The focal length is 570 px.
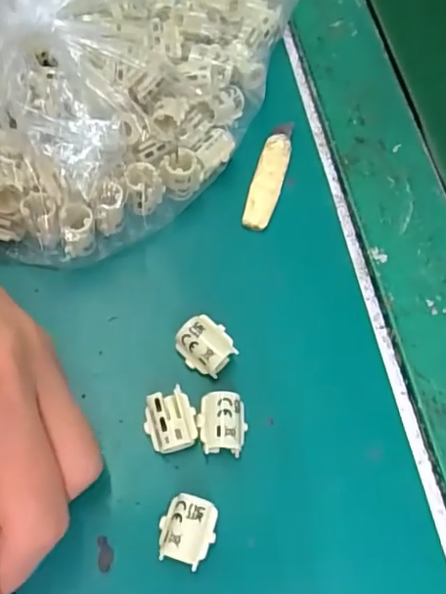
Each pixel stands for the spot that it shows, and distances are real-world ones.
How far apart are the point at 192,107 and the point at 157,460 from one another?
15.6 cm

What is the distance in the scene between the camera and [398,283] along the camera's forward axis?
256mm

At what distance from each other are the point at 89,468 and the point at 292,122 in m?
0.193

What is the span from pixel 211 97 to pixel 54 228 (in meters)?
0.096

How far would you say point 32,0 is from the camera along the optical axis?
205 mm

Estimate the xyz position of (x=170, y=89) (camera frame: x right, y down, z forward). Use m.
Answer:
(-0.024, -0.094, 0.257)

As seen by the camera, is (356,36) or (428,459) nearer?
(428,459)

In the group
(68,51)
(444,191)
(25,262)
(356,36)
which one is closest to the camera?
(68,51)

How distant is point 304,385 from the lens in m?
0.237

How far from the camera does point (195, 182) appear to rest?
256mm

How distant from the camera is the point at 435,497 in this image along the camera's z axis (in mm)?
222

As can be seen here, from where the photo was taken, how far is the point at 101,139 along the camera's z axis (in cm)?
20.9

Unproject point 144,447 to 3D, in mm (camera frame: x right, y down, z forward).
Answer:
(-31, 59, 218)

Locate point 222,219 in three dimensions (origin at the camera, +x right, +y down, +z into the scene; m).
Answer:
(0.000, -0.036, 0.261)

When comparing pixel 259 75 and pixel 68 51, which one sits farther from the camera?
pixel 259 75

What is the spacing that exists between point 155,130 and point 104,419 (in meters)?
0.128

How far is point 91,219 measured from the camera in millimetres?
234

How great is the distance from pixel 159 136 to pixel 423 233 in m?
0.129

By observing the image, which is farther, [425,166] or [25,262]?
[425,166]

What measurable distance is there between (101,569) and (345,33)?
0.292m

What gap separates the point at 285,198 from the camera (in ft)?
0.868

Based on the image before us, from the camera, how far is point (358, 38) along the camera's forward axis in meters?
0.317

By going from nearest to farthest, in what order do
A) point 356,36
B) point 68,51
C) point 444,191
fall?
point 68,51 < point 444,191 < point 356,36
